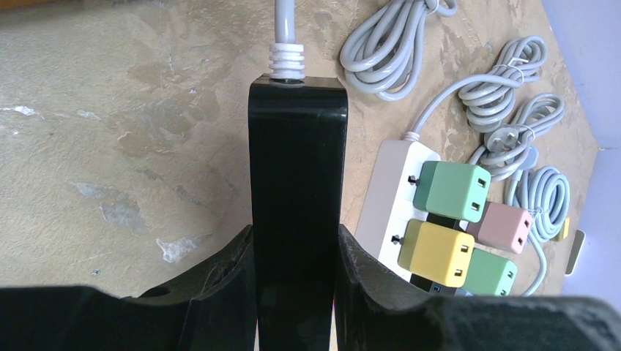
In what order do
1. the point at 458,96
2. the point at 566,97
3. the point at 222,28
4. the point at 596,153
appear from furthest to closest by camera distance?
the point at 596,153
the point at 566,97
the point at 458,96
the point at 222,28

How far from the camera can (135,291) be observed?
0.554 ft

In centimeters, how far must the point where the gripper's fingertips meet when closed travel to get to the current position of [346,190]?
11.1

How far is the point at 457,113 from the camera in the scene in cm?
33.9

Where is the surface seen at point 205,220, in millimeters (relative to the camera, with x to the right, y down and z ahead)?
(-66, 25, 188)

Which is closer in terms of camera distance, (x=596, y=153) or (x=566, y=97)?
(x=566, y=97)

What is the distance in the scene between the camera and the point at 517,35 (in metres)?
0.404

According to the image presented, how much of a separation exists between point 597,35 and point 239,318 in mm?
621

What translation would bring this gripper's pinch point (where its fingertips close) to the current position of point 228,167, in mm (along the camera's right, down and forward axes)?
(-46, -32, 44)

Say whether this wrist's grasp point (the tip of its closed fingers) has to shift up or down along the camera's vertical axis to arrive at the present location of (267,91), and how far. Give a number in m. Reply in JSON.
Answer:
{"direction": "up", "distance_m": 0.051}

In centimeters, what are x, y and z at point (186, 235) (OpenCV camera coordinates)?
(-7.5, 3.3, 18.2)

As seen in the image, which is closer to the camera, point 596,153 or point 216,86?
point 216,86

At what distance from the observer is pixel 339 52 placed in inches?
9.20

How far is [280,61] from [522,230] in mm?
288

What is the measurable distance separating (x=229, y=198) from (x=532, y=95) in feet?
1.539

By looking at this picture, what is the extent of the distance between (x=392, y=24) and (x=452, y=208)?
0.143 metres

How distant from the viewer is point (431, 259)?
23.2cm

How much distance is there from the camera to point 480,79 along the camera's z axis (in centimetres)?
28.3

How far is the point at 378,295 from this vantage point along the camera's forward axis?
0.223 feet

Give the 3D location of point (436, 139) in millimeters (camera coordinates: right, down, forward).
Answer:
(123, -40, 321)

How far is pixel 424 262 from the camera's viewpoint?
236 mm

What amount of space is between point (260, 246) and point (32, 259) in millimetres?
114

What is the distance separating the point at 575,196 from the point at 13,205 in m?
0.848

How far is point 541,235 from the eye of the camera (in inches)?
16.54

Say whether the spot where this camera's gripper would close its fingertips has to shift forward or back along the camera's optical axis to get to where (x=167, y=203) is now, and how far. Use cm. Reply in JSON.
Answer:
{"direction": "forward", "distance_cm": 2.6}

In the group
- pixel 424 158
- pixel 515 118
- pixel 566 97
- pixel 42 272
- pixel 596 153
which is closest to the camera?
pixel 42 272

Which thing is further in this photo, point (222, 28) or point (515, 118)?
point (515, 118)
